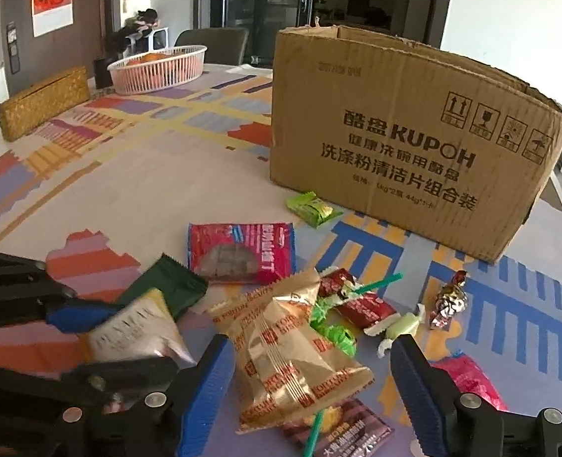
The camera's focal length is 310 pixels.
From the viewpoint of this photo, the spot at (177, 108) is 0.499 m away.
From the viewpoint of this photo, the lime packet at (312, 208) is 0.257 m away.
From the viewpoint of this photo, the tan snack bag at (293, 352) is 0.126 m away.
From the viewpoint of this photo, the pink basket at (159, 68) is 0.573 m away.
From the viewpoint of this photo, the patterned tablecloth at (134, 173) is 0.329 m away.
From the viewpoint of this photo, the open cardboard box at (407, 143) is 0.207 m away.
